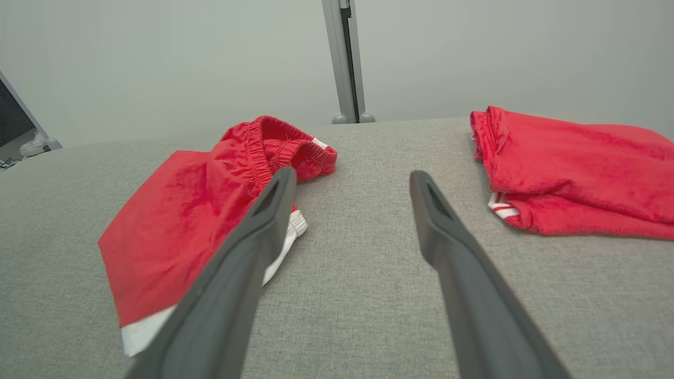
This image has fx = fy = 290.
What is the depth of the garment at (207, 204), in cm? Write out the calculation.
Actual span ~ 20.5 cm
Edges: (112, 294), (291, 126)
Span in pixels = sqrt((291 - 112)**2 + (294 - 126)**2) = 245 px
Distance from the camera = focal length * actual span / span in pixels = 290 * 20.5 / 245 = 24.3 cm
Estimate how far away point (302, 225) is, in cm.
25.3
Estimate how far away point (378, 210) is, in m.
0.272
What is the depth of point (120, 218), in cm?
23.6
